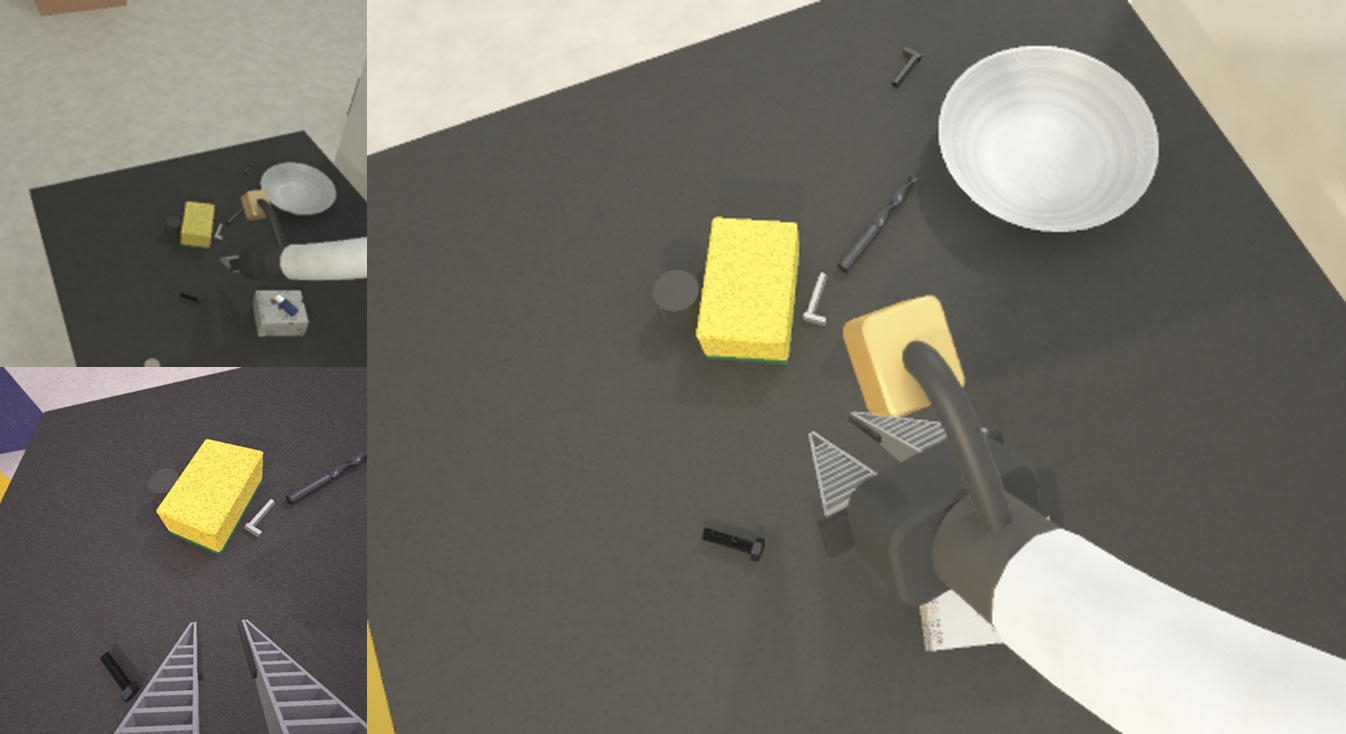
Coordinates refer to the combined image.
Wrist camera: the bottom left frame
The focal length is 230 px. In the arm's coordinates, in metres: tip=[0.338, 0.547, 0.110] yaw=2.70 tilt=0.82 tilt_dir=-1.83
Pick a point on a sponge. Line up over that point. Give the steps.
Sponge: pixel (213, 494)
Spot straight below the gripper: (227, 633)
Offset right in the image ~ 0.002 m
Offset up in the image ~ 0.098 m
Image right, in the arm's axes = (cos(yaw), sin(yaw)) = (cos(2.70), sin(2.70)) = (-0.904, 0.427)
Image up, in the arm's axes = (-sin(yaw), cos(yaw)) = (-0.427, -0.904)
Move = offset right * image right + offset up * image up = 0.002 * (-0.904, 0.427) + 0.098 * (-0.427, -0.904) = (-0.044, -0.088) m
Goal = tip + move = (0.338, 0.547) + (-0.044, -0.088) = (0.294, 0.459) m
Distance to move = sqrt((-0.044)**2 + (-0.088)**2) = 0.098 m
Lined up before the move (within 0.02 m)? 0.098 >= 0.02, so no
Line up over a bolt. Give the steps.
Bolt: pixel (120, 678)
Spot straight below the gripper: (227, 633)
Offset right in the image ~ -0.079 m
Offset up in the image ~ -0.026 m
Image right, in the arm's axes = (cos(yaw), sin(yaw)) = (cos(2.70), sin(2.70)) = (-0.904, 0.427)
Image up, in the arm's axes = (-sin(yaw), cos(yaw)) = (-0.427, -0.904)
Move = offset right * image right + offset up * image up = -0.079 * (-0.904, 0.427) + (-0.026) * (-0.427, -0.904) = (0.083, -0.010) m
Goal = tip + move = (0.338, 0.547) + (0.083, -0.010) = (0.421, 0.537) m
Distance to move = sqrt(0.083**2 + (-0.010)**2) = 0.084 m
Lined up before the move (within 0.02 m)? 0.084 >= 0.02, so no
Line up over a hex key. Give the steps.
Hex key: pixel (258, 518)
Spot straight below the gripper: (227, 633)
Offset right in the image ~ 0.037 m
Offset up in the image ~ 0.093 m
Image right, in the arm's axes = (cos(yaw), sin(yaw)) = (cos(2.70), sin(2.70)) = (-0.904, 0.427)
Image up, in the arm's axes = (-sin(yaw), cos(yaw)) = (-0.427, -0.904)
Move = offset right * image right + offset up * image up = 0.037 * (-0.904, 0.427) + 0.093 * (-0.427, -0.904) = (-0.073, -0.068) m
Goal = tip + move = (0.338, 0.547) + (-0.073, -0.068) = (0.265, 0.479) m
Distance to move = sqrt((-0.073)**2 + (-0.068)**2) = 0.100 m
Lined up before the move (within 0.02 m)? 0.100 >= 0.02, so no
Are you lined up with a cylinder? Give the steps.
Cylinder: pixel (162, 483)
Spot straight below the gripper: (227, 633)
Offset right in the image ~ -0.044 m
Offset up in the image ~ 0.130 m
Image right, in the arm's axes = (cos(yaw), sin(yaw)) = (cos(2.70), sin(2.70)) = (-0.904, 0.427)
Image up, in the arm's axes = (-sin(yaw), cos(yaw)) = (-0.427, -0.904)
Move = offset right * image right + offset up * image up = -0.044 * (-0.904, 0.427) + 0.130 * (-0.427, -0.904) = (-0.016, -0.136) m
Goal = tip + move = (0.338, 0.547) + (-0.016, -0.136) = (0.322, 0.411) m
Distance to move = sqrt((-0.016)**2 + (-0.136)**2) = 0.137 m
Lined up (within 0.02 m)? 0.137 >= 0.02, so no
